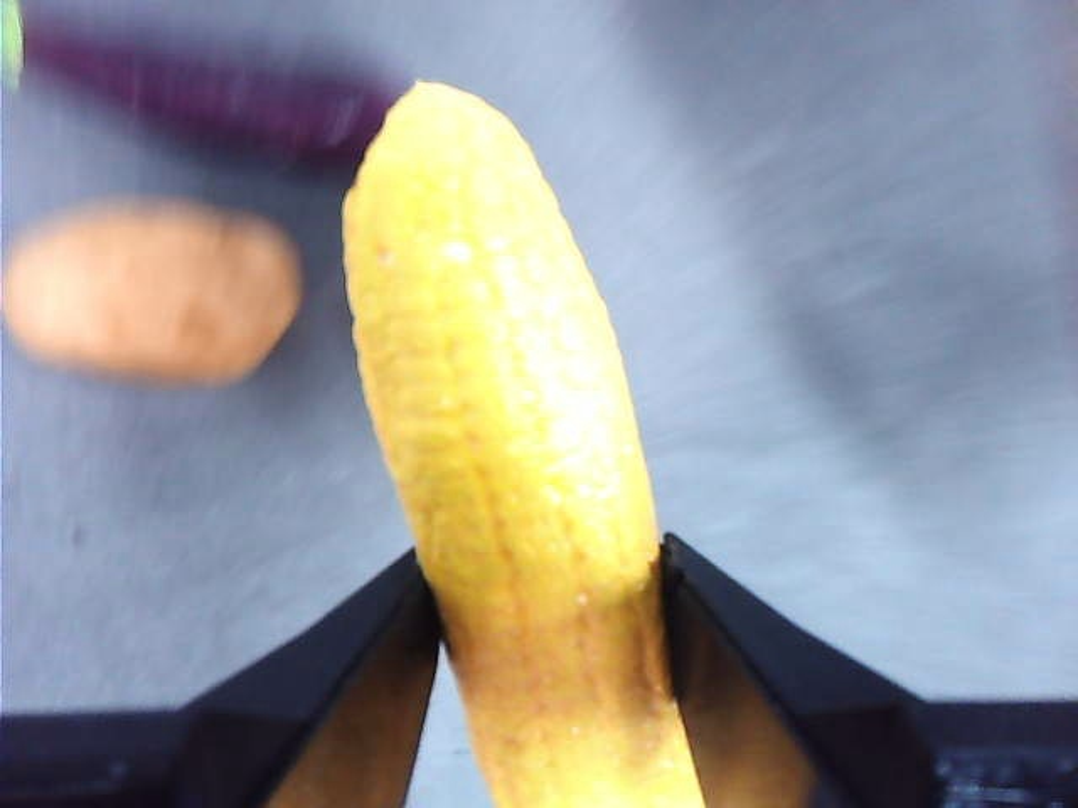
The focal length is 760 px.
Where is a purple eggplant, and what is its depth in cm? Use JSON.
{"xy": [305, 118], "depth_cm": 31.2}
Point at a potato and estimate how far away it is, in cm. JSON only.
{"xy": [152, 290], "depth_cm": 26.2}
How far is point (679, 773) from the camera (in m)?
0.127
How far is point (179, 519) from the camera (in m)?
0.297
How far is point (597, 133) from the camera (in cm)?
38.2
